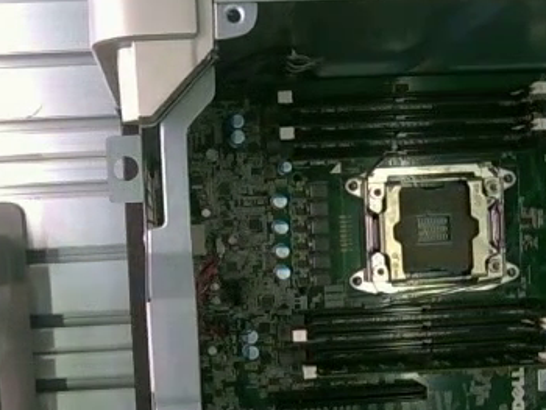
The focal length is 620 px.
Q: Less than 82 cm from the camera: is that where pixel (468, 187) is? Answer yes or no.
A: Yes
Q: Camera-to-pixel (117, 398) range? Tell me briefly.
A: About 36.1 cm from the camera.
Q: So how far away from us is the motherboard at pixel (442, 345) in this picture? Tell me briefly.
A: Somewhere near 37.3 cm.
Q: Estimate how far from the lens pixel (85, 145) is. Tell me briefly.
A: Around 36.6 cm.
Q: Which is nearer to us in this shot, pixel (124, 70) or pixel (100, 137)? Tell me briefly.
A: Pixel (124, 70) is nearer.
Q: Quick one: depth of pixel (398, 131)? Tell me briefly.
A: It's about 37.7 cm away.
